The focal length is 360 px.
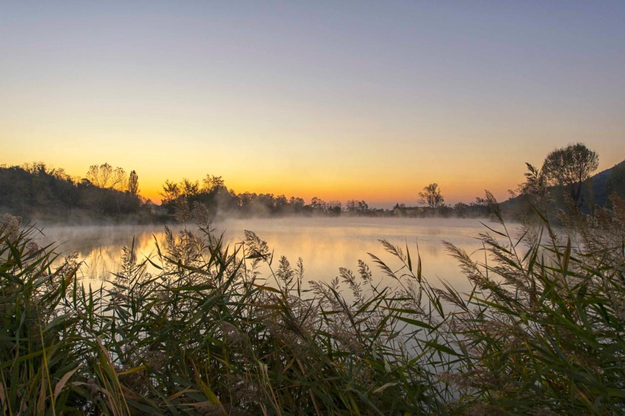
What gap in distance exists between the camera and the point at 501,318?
2312 mm

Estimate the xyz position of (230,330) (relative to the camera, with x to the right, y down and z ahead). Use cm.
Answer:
(-32, 48, 142)

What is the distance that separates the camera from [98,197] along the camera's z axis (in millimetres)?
38344

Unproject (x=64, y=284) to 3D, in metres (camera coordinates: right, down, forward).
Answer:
(-1.28, 0.39, 1.85)

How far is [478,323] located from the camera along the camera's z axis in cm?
210

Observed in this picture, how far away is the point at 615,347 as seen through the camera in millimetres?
1206

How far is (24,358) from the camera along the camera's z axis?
1376mm

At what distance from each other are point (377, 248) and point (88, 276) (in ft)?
33.4

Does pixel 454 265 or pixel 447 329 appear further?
pixel 454 265

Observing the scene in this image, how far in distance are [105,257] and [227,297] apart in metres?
10.4

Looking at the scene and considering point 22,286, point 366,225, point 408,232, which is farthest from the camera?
point 366,225

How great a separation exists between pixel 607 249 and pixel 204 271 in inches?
76.6

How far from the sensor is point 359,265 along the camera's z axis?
7.21 feet

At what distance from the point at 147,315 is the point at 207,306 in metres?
0.81

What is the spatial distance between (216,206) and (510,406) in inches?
1132

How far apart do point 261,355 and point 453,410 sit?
0.95 metres

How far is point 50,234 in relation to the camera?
850 inches

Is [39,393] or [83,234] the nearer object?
[39,393]

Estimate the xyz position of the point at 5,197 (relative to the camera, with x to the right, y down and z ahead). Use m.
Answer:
(-23.59, -0.77, 27.62)

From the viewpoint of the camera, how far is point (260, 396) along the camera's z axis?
143 centimetres

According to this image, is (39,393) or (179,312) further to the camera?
(179,312)

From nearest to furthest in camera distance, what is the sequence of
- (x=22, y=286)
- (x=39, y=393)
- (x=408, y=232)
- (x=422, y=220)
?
(x=39, y=393) → (x=22, y=286) → (x=408, y=232) → (x=422, y=220)

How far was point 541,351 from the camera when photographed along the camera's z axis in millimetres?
1226
